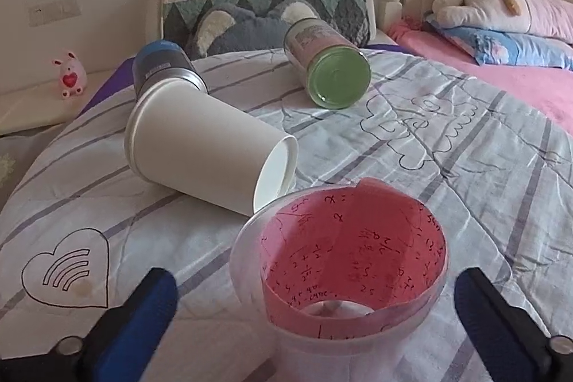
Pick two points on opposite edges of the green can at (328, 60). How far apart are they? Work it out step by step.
True size ≈ 5.9 cm
Edge pixels: (300, 77), (355, 45)
Apparent size = √((355 − 300)² + (77 − 45)²) = 64 px
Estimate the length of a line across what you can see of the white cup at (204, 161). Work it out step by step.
True size ≈ 5.8 cm
Edge pixels: (188, 194), (233, 107)
Apparent size = √((233 − 188)² + (194 − 107)²) = 98 px
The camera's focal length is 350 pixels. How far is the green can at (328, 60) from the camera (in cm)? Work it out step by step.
Depth = focal length × true size ÷ apparent size = 350 × 5.9 ÷ 64 = 32.3 cm
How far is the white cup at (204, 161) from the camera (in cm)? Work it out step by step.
Depth = focal length × true size ÷ apparent size = 350 × 5.8 ÷ 98 = 20.7 cm
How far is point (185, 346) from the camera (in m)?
0.135
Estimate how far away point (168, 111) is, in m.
0.194
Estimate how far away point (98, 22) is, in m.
1.067
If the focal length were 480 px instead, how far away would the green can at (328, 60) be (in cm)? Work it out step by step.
Depth = focal length × true size ÷ apparent size = 480 × 5.9 ÷ 64 = 44.2 cm
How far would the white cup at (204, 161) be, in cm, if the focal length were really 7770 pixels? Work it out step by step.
Depth = focal length × true size ÷ apparent size = 7770 × 5.8 ÷ 98 = 459.9 cm
